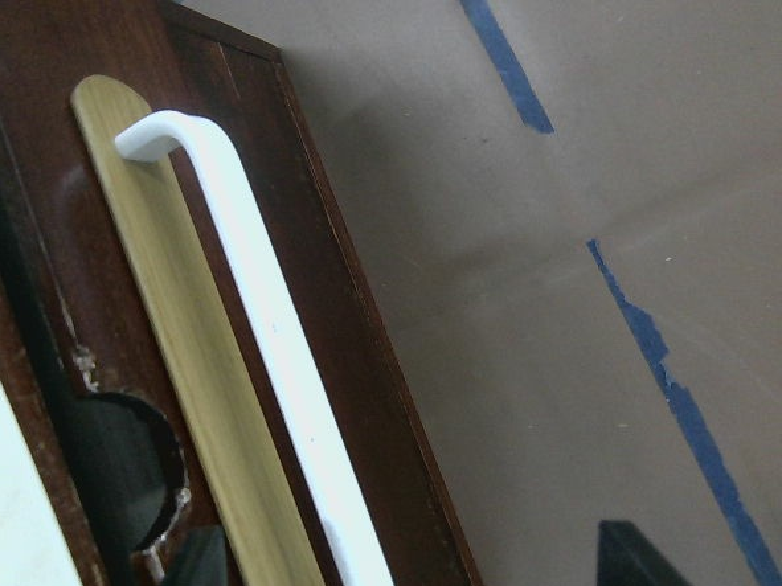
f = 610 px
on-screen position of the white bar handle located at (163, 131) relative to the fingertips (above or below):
above
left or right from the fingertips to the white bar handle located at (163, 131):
left
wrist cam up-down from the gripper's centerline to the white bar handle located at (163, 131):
up 10.9 cm
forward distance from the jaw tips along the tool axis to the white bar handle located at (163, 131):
2.1 cm
